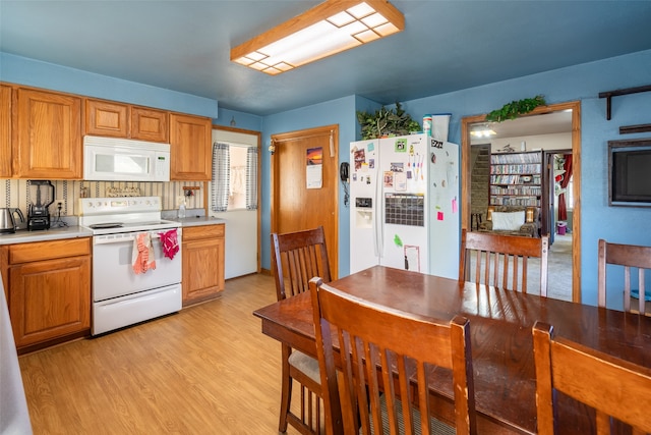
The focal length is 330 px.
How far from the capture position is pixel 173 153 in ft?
11.9

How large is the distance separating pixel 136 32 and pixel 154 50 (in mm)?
281

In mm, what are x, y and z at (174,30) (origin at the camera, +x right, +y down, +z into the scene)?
(-1014, -1257, 2215)

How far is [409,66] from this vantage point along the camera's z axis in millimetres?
2820

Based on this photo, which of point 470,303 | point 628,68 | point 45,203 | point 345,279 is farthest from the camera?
point 45,203

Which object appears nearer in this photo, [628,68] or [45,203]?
[628,68]

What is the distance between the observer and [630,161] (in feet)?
8.49

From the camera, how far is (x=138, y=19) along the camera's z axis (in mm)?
2096

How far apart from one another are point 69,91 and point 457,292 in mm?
3536

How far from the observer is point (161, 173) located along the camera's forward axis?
3.51 metres

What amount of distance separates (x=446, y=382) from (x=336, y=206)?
122 inches

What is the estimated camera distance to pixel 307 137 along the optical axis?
14.1 ft

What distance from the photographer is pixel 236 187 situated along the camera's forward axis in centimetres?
472

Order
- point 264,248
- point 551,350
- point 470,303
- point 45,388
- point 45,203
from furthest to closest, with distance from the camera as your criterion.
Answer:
point 264,248 → point 45,203 → point 45,388 → point 470,303 → point 551,350

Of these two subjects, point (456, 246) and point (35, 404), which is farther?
point (456, 246)

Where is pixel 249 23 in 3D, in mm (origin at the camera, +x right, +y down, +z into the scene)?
(-488, -1245, 2125)

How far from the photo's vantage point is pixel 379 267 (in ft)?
6.86

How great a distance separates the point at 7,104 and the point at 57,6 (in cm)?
122

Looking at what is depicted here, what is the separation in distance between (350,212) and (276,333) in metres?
2.32

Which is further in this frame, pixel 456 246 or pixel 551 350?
pixel 456 246

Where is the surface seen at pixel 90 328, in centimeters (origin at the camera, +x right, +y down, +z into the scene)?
(-206, 97, 289)

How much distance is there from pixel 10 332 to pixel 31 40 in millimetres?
2534

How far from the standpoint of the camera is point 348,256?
12.5 ft
